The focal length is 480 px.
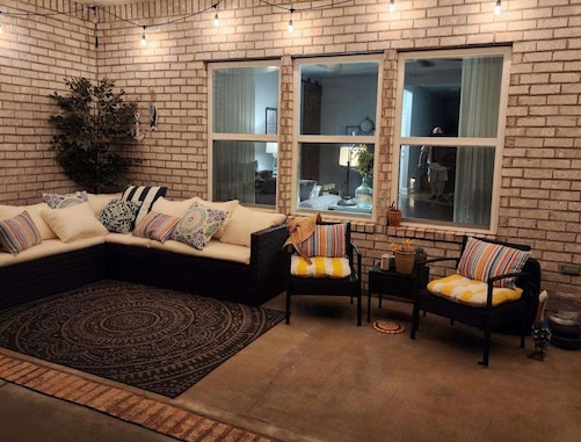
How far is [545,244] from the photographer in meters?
4.03

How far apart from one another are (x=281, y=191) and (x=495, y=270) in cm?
230

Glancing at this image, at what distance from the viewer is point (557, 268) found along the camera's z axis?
400 centimetres

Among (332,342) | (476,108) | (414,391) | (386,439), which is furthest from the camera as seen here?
(476,108)

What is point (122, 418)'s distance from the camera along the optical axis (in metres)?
2.56

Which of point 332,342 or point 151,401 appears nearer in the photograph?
point 151,401

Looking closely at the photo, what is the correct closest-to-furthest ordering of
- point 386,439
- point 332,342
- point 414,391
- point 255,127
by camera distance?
point 386,439 → point 414,391 → point 332,342 → point 255,127

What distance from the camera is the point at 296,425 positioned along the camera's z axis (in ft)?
8.35

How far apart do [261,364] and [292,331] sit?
62 cm

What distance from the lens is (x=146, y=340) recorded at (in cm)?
353

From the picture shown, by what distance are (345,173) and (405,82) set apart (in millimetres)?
1080

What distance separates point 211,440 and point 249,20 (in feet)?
13.3

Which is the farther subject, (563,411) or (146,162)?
(146,162)

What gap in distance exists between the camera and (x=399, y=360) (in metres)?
3.34

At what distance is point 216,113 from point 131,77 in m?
1.19

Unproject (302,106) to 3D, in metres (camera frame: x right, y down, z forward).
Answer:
(0.12, -1.22, 5.05)

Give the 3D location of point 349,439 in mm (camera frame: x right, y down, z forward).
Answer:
(294, 1082, 2432)

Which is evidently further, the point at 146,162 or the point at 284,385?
the point at 146,162

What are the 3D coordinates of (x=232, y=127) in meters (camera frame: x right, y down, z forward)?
(-0.66, -1.08, 5.45)

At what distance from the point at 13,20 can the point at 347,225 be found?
4030 millimetres

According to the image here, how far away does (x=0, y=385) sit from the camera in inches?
113

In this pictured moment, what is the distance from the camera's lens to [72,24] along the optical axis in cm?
552

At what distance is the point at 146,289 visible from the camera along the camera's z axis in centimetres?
467
